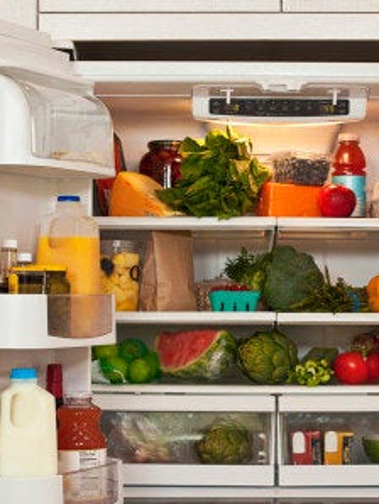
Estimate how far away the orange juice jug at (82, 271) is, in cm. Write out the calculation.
Endpoints: (60, 195), (80, 338)
True span ≈ 30.9 cm
Span in pixels = sqrt((80 - 60)^2 + (338 - 195)^2) = 144 px
Focal length ≈ 1220 px
Depth = focal length * true span / span in pixels = 1220 * 30.9 / 144 = 261.8 cm
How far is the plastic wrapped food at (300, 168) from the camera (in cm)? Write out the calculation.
Endpoints: (270, 166), (330, 171)
True span ≈ 16.0 cm
Span in pixels = sqrt((330 - 270)^2 + (171 - 166)^2) = 60 px
Depth = focal length * true span / span in pixels = 1220 * 16.0 / 60 = 325.3 cm
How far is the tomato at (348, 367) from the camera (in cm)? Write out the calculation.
Endpoints: (332, 368), (369, 368)
True span ≈ 9.4 cm
Span in pixels = 369 - 332 = 37 px
Depth = focal length * true span / span in pixels = 1220 * 9.4 / 37 = 309.9 cm
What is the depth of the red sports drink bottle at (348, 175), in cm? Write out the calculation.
Endpoints: (353, 134), (352, 216)
True span ≈ 22.1 cm
Span in pixels = sqrt((353 - 352)^2 + (216 - 134)^2) = 82 px
Depth = focal length * true span / span in pixels = 1220 * 22.1 / 82 = 328.8 cm
